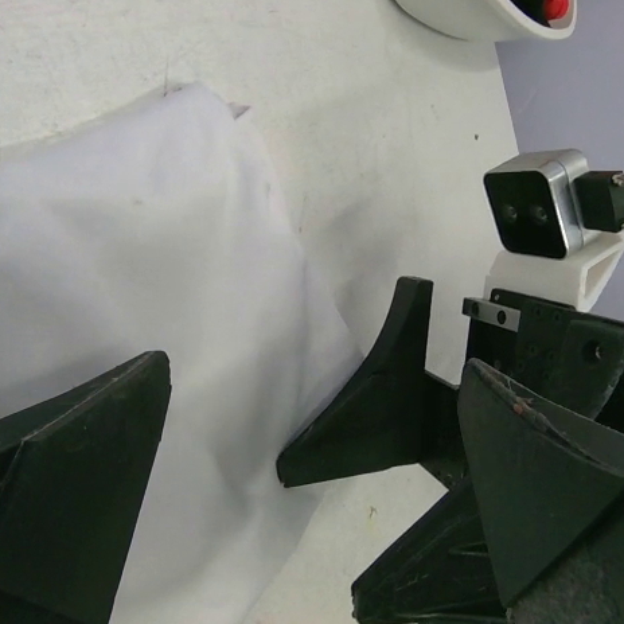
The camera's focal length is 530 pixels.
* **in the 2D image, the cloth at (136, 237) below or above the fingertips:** above
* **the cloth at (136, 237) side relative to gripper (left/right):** left
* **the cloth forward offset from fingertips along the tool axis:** 3.0 in
